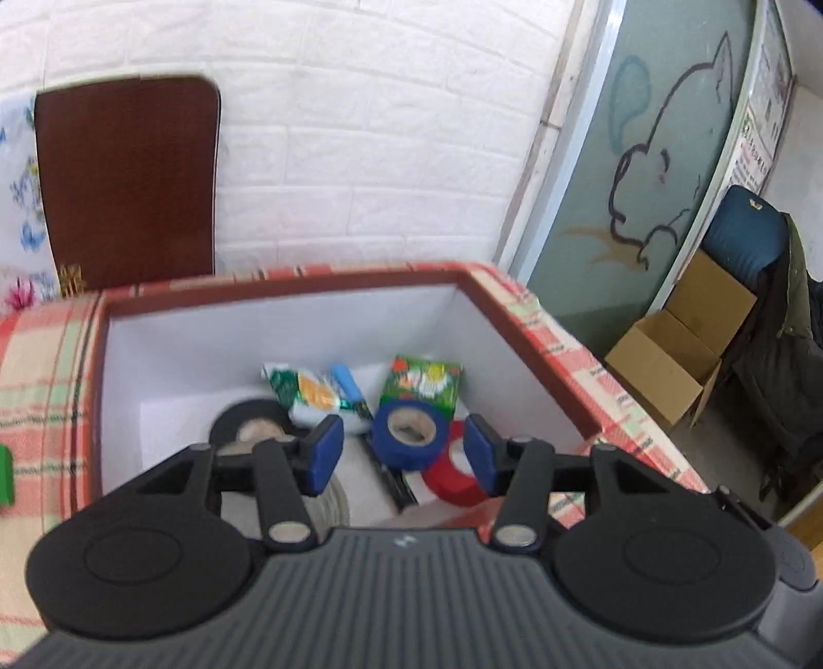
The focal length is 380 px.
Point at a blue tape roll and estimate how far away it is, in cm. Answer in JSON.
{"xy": [395, 454], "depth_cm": 25.4}
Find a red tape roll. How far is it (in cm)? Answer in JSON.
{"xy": [455, 486], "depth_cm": 25.1}
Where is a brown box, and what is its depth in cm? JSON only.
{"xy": [667, 361], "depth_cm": 91.2}
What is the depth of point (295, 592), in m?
0.046
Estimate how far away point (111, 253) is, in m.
0.332
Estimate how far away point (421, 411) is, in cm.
28.5
